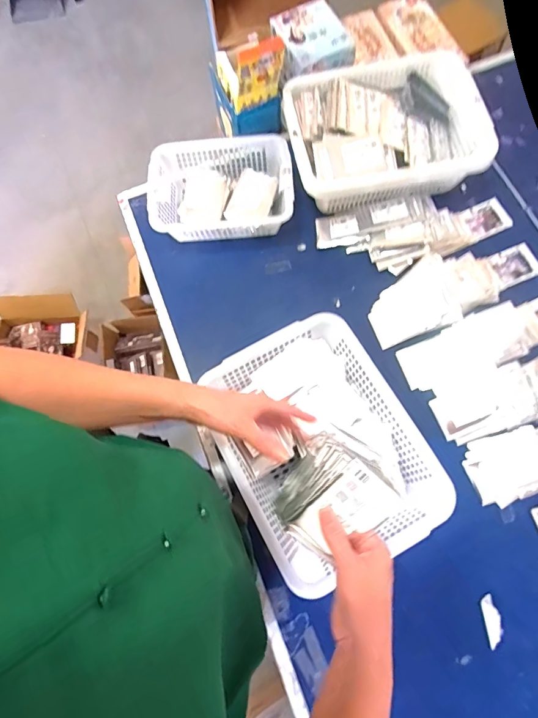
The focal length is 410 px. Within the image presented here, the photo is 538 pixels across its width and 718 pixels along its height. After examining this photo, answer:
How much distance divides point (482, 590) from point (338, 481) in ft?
1.336

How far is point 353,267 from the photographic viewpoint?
0.796 m

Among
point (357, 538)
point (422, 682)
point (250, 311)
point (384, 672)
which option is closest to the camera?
point (384, 672)

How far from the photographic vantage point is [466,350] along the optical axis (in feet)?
2.342

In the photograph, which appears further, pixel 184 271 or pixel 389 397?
pixel 184 271

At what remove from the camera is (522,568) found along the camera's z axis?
63.2cm

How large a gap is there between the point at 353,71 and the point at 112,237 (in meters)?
1.271

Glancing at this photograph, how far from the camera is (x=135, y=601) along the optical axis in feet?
0.730

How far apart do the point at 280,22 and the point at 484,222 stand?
1.897 feet

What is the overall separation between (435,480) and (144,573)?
0.476 metres

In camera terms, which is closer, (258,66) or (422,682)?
(422,682)

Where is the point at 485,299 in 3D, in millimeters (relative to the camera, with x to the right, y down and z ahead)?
(393, -108, 738)

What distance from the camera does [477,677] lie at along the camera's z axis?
58.9cm

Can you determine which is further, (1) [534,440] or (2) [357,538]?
(1) [534,440]

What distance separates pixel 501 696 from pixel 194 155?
1.040m

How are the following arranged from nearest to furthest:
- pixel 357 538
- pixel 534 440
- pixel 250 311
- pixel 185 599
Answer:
1. pixel 185 599
2. pixel 357 538
3. pixel 534 440
4. pixel 250 311

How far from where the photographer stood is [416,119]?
2.540 feet

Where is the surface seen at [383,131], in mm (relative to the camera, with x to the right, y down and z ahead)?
(212, -420, 750)

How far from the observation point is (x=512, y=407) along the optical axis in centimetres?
67.9

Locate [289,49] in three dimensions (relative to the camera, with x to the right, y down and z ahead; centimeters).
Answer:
(4.1, -61.3, 80.4)

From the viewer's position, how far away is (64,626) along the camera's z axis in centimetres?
18.3

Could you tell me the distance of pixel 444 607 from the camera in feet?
2.033

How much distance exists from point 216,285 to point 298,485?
19.98 inches
